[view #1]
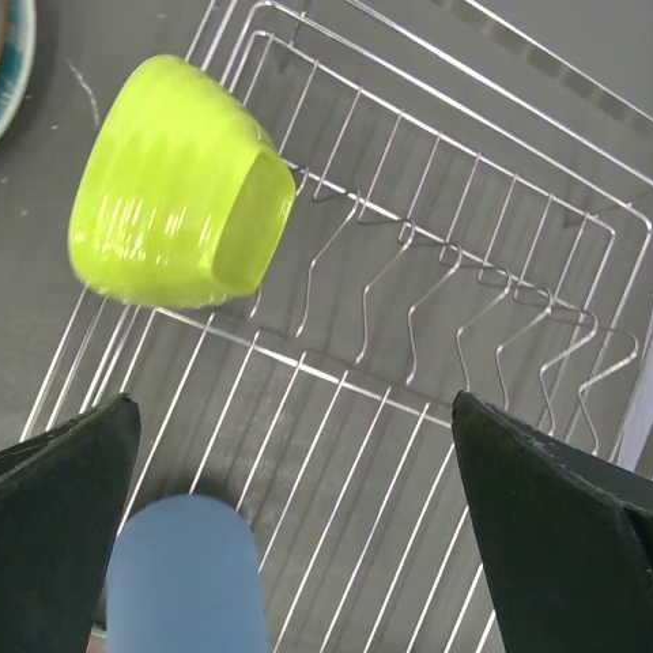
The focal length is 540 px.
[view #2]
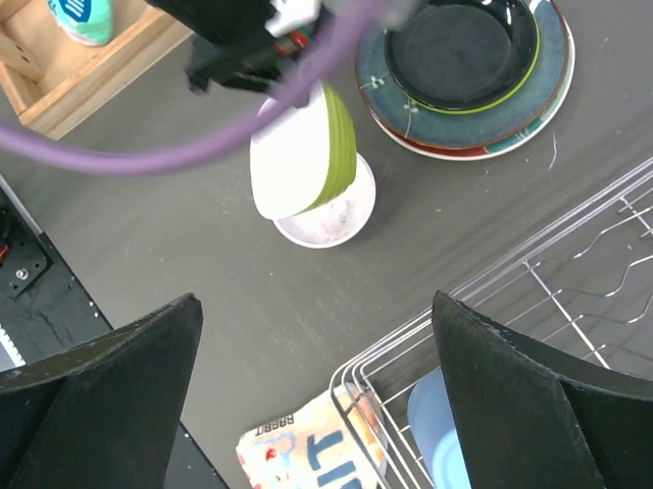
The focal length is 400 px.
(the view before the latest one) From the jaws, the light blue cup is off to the left as seen in the photo.
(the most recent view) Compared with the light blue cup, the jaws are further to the left in the image.
